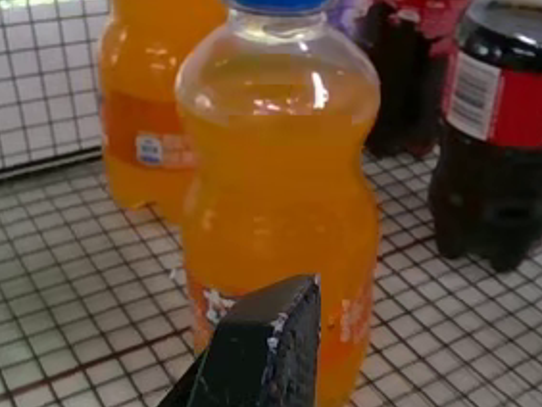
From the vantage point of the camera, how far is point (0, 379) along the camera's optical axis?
0.286 m

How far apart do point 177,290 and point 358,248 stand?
4.46 inches

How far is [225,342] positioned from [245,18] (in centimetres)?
14.5

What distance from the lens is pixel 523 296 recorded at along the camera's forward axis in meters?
0.320

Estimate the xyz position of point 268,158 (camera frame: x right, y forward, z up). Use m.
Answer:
(0.000, 0.214, 0.012)

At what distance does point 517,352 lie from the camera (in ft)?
0.952

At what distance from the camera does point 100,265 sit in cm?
33.8

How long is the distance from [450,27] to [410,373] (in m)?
0.175

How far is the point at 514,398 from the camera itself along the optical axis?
268 mm

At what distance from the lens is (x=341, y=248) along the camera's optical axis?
0.231 meters

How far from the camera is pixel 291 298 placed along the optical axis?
0.086m

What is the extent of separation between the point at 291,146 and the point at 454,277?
5.84 inches

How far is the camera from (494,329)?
302 mm

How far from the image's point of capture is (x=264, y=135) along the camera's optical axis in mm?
212

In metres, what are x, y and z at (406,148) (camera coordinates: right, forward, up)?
(0.073, 0.407, 0.030)

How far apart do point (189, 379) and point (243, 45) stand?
148mm

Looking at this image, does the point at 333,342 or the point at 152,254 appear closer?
the point at 333,342

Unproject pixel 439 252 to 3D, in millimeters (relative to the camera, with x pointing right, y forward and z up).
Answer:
(77, 342, -22)

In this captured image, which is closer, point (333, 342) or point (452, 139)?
point (333, 342)

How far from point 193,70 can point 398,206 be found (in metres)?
0.182
